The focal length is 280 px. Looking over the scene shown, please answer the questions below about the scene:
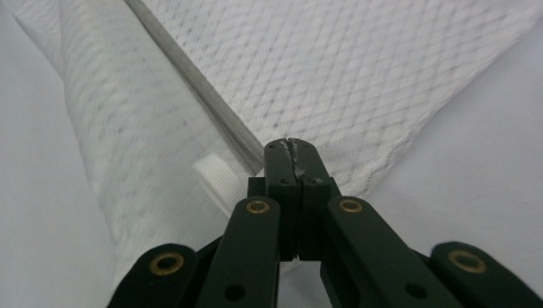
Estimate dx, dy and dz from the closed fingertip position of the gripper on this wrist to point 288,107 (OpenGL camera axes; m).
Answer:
(-0.001, 0.028, -0.018)

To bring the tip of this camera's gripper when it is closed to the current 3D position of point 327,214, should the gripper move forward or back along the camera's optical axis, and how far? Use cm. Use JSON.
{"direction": "back", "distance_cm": 4.4}

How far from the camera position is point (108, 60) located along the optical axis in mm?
128

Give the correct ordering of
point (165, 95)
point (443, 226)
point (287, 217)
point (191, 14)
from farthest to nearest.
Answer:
1. point (191, 14)
2. point (165, 95)
3. point (443, 226)
4. point (287, 217)

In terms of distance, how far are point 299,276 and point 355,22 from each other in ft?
0.41

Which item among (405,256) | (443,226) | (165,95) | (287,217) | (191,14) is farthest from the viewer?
(191,14)

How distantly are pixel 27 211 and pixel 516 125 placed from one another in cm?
22.3

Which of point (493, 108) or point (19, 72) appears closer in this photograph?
point (493, 108)

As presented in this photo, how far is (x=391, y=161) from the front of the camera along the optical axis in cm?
11.3

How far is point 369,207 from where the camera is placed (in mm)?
68

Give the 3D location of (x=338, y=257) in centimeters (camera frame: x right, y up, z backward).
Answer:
(1.6, -2.4, -6.5)

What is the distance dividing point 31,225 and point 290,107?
136mm

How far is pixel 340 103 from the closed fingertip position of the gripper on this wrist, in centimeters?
4.0

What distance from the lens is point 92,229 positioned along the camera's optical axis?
0.12 meters

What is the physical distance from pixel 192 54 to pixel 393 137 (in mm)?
111

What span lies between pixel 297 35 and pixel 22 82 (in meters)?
0.17

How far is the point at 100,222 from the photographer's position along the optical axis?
0.12 metres

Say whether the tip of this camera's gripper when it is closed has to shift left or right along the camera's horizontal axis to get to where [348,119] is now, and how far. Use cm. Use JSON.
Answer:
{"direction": "right", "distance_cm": 2.5}

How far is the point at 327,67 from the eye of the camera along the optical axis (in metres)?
0.14

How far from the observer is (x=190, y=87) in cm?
13.1

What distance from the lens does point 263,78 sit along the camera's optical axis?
0.14 metres

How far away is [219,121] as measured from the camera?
4.62 inches

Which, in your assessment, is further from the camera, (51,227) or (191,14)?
(191,14)

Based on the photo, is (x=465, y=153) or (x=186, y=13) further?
(x=186, y=13)

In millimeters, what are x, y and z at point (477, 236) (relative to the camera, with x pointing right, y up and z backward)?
(73, -30, -98)

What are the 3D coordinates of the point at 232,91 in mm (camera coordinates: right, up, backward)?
(-19, 30, -134)

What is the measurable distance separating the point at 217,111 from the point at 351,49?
7.3cm
